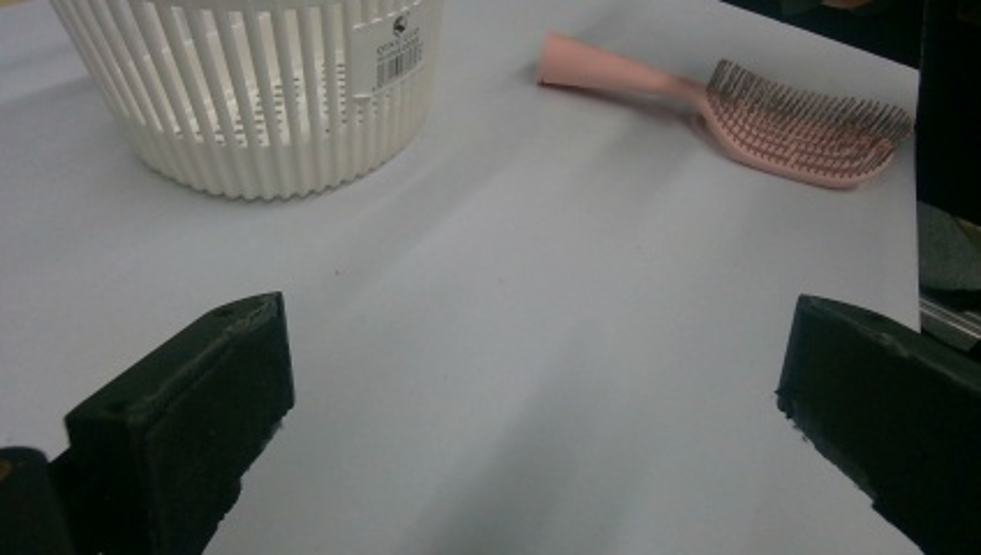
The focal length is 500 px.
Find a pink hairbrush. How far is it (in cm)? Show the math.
Location: (822, 139)
Edge pixels: (542, 60), (892, 156)
Apparent size = sqrt((892 - 542)^2 + (156 - 60)^2) = 363 px
Real size: about 23.1 cm
Distance from the camera = focal length * real size / apparent size = 500 * 23.1 / 363 = 31.8 cm
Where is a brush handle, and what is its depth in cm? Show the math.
Location: (577, 63)
Edge pixels: (542, 58), (689, 79)
Apparent size = sqrt((689 - 542)^2 + (79 - 58)^2) = 148 px
Real size: about 9.3 cm
Distance from the camera = focal length * real size / apparent size = 500 * 9.3 / 148 = 31.4 cm
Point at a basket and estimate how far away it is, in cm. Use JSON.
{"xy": [267, 95], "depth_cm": 17.9}
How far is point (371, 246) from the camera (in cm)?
21.4
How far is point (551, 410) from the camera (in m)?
0.178
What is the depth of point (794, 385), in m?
0.083
